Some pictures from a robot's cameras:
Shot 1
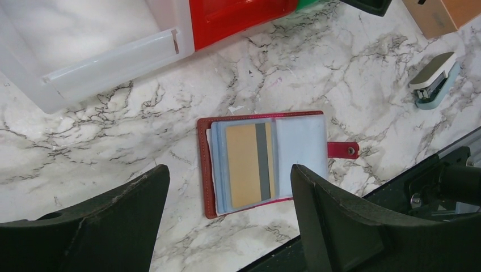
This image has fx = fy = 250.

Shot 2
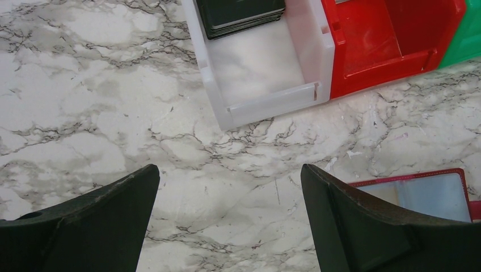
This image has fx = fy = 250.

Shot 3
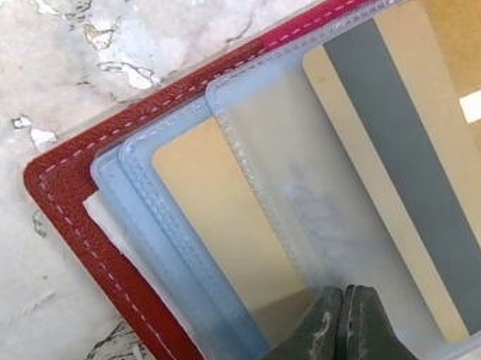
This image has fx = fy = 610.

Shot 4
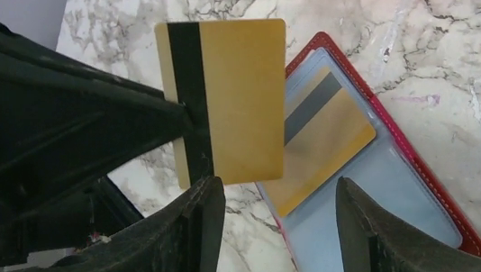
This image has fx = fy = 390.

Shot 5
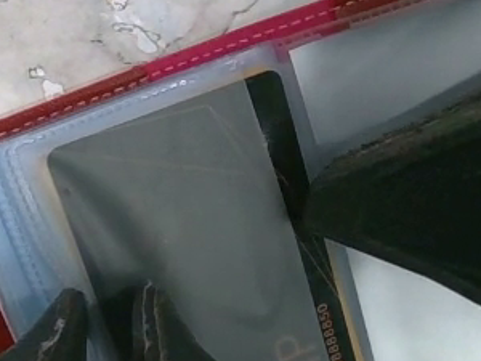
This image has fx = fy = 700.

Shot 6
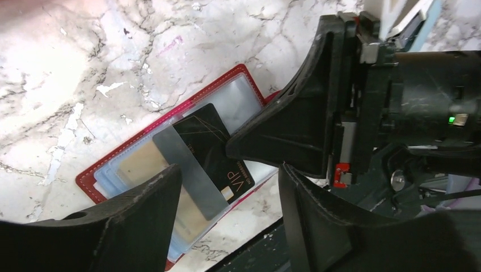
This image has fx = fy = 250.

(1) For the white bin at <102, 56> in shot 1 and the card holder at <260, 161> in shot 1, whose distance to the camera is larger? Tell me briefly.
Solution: The card holder, by depth.
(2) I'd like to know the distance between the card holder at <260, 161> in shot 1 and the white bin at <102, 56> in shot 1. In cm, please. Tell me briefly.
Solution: 17.4 cm
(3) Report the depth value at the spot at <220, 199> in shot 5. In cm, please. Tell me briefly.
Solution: Maybe 15.3 cm.
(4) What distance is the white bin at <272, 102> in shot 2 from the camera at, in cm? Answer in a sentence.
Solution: Its depth is about 25.0 cm.
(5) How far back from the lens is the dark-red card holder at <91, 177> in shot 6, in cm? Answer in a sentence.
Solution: It's roughly 17.7 cm from the lens.
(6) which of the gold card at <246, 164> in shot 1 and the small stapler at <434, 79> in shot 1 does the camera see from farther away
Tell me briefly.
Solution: Farther: the small stapler
